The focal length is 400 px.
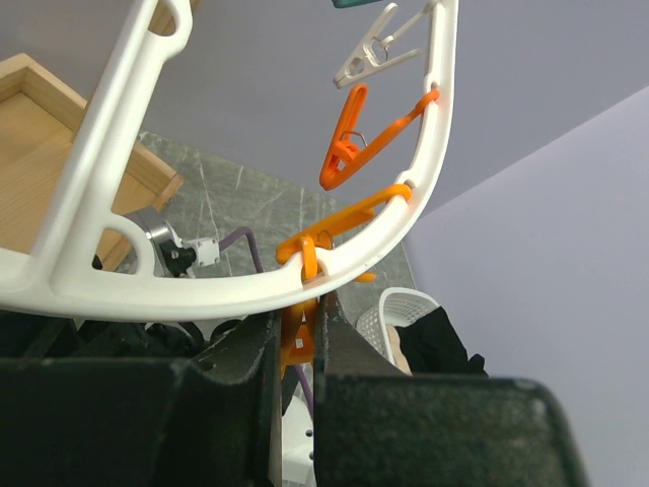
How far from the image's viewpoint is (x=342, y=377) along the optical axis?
0.115 feet

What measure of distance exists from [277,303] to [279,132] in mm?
622

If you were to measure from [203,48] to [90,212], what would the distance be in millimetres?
506

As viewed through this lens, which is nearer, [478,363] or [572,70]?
[572,70]

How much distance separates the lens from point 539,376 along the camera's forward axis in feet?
2.61

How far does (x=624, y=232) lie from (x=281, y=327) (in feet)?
2.85

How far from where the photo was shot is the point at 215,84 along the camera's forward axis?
57.8cm

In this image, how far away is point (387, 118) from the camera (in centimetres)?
71.2

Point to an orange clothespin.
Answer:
(296, 345)

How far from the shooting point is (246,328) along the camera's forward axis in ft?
0.33

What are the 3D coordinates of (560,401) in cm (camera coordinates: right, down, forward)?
(46.1, 30.1, 76.3)

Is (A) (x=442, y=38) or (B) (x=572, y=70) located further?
(B) (x=572, y=70)

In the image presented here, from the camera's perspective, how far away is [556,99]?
0.75m

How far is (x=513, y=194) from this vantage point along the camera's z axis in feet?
2.99

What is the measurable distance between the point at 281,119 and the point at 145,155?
9.13 inches

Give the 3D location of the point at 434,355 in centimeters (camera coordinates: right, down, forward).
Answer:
(21.7, 21.3, 77.1)

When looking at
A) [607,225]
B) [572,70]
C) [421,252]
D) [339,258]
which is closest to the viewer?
[339,258]

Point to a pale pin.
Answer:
[370,56]

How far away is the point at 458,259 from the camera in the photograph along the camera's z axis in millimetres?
980
